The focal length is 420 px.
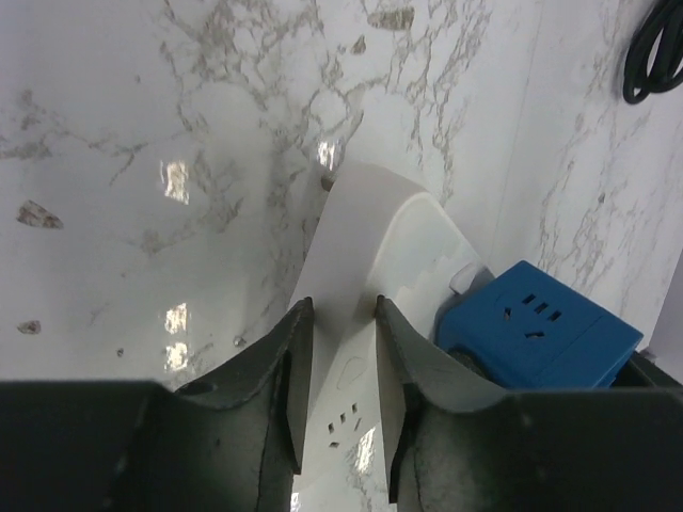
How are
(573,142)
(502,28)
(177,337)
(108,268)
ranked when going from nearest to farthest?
(108,268) < (177,337) < (502,28) < (573,142)

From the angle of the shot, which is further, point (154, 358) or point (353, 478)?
point (353, 478)

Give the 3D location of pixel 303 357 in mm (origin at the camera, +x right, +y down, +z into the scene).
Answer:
(-11, 26, 109)

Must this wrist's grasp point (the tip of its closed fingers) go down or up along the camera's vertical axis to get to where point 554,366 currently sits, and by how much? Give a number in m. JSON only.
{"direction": "down", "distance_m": 0.022}

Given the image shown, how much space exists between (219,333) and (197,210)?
0.164 feet

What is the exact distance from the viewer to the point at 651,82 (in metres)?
0.304

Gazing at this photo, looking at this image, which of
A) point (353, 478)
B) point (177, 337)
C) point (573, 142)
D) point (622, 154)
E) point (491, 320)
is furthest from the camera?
point (622, 154)

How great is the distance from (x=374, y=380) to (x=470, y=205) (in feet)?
0.401

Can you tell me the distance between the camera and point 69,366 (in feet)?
0.436

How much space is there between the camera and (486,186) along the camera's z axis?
0.248 meters

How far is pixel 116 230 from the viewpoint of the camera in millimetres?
130

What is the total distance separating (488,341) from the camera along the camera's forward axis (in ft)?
0.565

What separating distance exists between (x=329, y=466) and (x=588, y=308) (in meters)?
0.130

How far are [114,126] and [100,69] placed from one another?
1.5 centimetres

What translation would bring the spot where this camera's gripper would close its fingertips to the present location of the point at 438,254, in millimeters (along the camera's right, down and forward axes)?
(38, -20, 18)

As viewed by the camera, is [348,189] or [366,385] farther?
[366,385]

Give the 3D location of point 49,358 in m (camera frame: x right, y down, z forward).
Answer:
(-0.093, 0.032, 0.129)

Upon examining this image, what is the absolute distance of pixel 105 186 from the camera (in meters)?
0.125

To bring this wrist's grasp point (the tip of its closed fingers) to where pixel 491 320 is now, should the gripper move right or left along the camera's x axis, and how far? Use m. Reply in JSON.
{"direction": "right", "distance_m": 0.064}

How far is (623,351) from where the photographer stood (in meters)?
0.160

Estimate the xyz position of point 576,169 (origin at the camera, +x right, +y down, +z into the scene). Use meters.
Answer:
(0.175, -0.068, 0.317)

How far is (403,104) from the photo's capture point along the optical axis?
0.190m

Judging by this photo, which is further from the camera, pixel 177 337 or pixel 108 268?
pixel 177 337

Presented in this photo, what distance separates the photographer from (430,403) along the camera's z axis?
6.1cm

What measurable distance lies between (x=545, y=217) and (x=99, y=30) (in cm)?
29.1

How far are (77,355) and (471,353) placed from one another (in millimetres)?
149

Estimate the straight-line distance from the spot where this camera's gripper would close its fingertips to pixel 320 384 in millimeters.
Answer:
28
